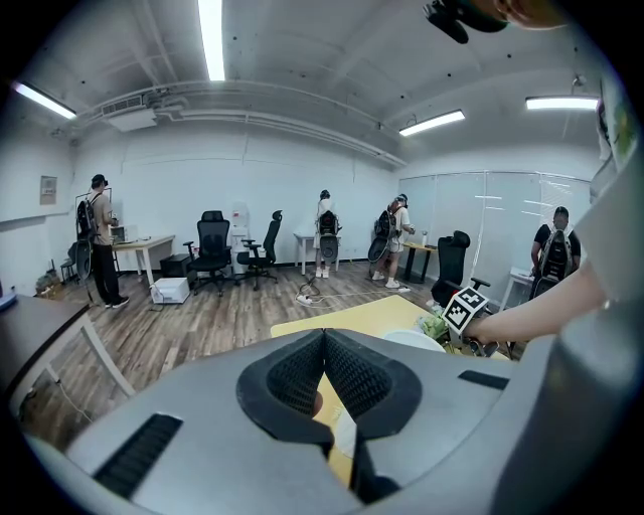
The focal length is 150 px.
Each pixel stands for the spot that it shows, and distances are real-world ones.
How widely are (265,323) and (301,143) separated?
12.103 ft

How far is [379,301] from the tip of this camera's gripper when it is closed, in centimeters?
65.7

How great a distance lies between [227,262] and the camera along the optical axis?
2.13 meters

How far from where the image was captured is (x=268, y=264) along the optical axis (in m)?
2.47

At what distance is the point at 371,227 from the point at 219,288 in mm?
4143

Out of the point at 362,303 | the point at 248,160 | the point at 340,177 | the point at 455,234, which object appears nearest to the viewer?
the point at 455,234

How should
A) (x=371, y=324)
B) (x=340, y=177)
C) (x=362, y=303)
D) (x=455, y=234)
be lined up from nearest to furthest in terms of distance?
(x=371, y=324)
(x=455, y=234)
(x=362, y=303)
(x=340, y=177)

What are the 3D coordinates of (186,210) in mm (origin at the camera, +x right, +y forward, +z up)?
(-2713, 2348, 895)

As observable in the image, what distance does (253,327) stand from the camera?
1482 mm

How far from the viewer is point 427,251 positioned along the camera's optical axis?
320.6 centimetres

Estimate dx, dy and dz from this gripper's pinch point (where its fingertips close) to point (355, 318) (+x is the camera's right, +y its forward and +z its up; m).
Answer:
(0.113, 0.447, -0.188)

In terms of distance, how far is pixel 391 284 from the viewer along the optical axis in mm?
2857

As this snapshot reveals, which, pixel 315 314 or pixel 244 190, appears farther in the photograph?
pixel 244 190

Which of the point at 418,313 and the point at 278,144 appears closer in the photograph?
the point at 418,313

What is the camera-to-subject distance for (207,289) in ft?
6.89

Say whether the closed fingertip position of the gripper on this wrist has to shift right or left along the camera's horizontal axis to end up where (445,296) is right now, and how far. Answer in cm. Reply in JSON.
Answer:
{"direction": "right", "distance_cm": 137.5}

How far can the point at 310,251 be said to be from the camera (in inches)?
147.48

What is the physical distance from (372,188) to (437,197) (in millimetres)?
1795

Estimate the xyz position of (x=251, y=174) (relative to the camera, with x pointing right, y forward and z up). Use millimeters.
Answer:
(-1510, 2763, 1688)

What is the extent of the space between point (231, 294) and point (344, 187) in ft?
11.52

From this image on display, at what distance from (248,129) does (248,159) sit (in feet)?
2.33

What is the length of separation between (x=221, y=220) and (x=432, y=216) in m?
4.65

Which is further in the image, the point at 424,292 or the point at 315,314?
the point at 424,292

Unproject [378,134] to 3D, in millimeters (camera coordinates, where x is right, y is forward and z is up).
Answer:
(1560, 3544, 3484)

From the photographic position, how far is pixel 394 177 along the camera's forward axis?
429.9 centimetres

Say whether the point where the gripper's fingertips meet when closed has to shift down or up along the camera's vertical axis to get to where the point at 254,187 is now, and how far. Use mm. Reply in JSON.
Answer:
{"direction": "up", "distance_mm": 1477}

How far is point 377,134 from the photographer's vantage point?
3.53m
